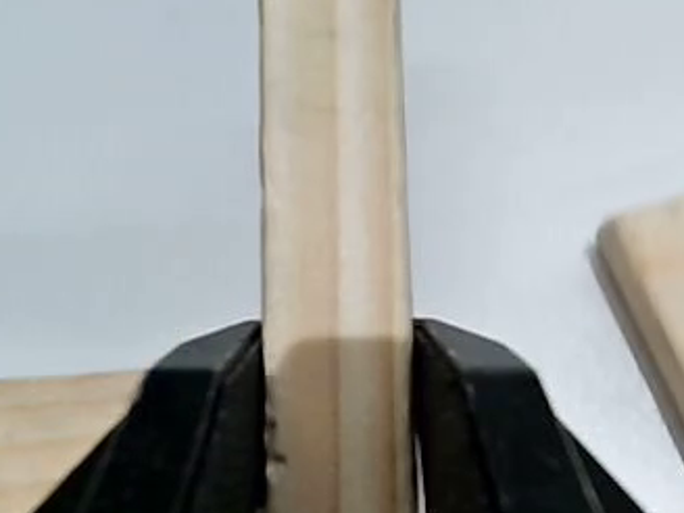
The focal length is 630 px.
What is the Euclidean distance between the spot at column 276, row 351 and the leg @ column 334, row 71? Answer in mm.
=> distance from the spot at column 276, row 351 to the leg @ column 334, row 71 is roughly 44 mm
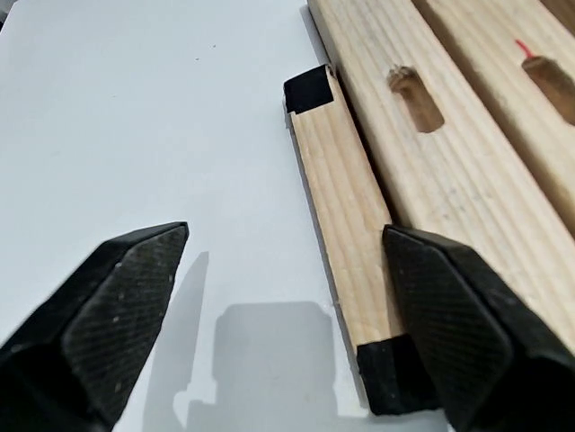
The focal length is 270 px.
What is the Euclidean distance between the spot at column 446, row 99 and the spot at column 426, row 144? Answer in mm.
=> distance from the spot at column 446, row 99 to the spot at column 426, row 144 is roughly 20 mm
